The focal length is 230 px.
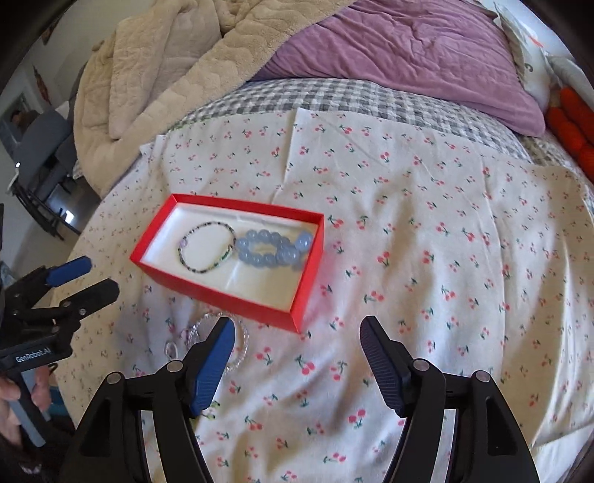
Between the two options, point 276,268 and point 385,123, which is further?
point 385,123

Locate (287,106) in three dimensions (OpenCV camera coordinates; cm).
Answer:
(-1.7, -26.1, 32.3)

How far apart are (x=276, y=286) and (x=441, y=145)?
0.982 feet

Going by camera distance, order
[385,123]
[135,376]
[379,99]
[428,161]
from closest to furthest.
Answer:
[135,376], [428,161], [385,123], [379,99]

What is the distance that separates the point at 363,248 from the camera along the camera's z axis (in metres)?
0.228

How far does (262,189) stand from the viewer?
10.85 inches

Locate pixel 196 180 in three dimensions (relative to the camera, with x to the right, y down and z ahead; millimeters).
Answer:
(-154, -123, 307)

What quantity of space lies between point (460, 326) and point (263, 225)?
214mm

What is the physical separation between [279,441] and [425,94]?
0.633 meters

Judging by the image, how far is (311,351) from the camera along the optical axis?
0.187 m

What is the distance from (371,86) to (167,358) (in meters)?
0.566

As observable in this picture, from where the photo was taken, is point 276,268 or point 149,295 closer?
point 276,268

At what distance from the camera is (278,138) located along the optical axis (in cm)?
30.3

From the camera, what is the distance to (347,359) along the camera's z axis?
7.13 inches

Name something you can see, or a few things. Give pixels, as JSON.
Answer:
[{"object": "clear crystal bead bracelet", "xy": [241, 346]}, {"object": "beige quilted blanket", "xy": [167, 71]}, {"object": "purple quilted pillow", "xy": [420, 52]}, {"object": "chunky pale blue bead bracelet", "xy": [273, 249]}, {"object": "thin multicoloured beaded bracelet", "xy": [207, 247]}]

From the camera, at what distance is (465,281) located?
187 millimetres

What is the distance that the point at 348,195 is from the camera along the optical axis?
0.827 ft

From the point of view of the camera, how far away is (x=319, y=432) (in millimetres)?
148
